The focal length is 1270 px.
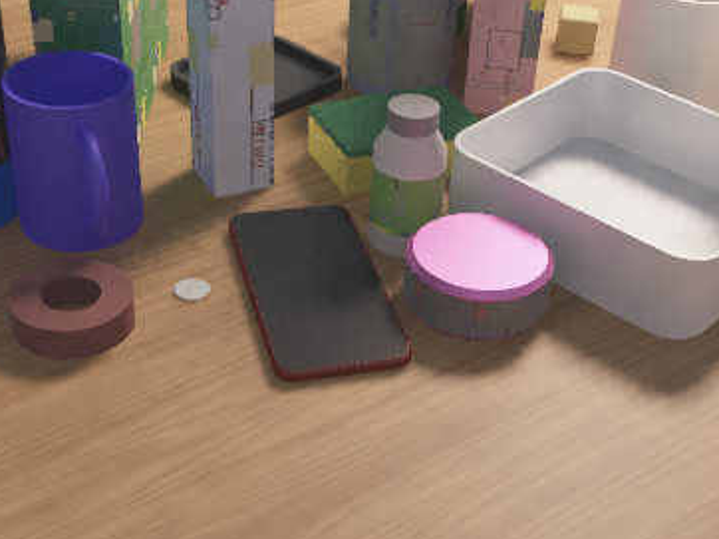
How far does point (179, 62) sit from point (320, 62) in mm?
103

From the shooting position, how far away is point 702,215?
820 millimetres

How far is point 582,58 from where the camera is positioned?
101.1cm

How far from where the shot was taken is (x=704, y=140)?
838 millimetres

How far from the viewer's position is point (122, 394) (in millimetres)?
656

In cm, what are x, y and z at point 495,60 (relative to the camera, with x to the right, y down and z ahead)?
(9.6, -14.8, 89.9)

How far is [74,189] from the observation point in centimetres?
73.3

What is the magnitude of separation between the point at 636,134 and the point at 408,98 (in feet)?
0.690

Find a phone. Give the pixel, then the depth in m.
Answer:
(316, 295), 0.720 m

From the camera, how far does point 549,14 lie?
1.077 m

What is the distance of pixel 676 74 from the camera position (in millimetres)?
891

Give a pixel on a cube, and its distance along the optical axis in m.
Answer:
(576, 30), 1.004 m

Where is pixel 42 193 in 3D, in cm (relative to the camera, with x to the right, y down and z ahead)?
(-18.0, -4.3, 73.7)

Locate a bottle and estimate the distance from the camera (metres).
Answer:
(406, 174), 0.736 metres

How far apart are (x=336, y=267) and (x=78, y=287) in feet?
0.478

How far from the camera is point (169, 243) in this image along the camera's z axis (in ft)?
2.525
